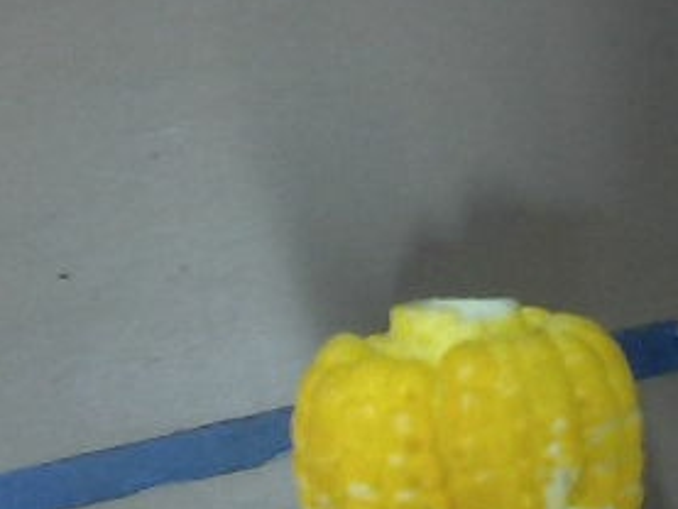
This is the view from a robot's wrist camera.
The depth of the point at <348, 20> is 8.2 inches.
The depth of the point at <596, 165> is 8.1 inches.
The depth of the point at <309, 209> is 8.4 inches.
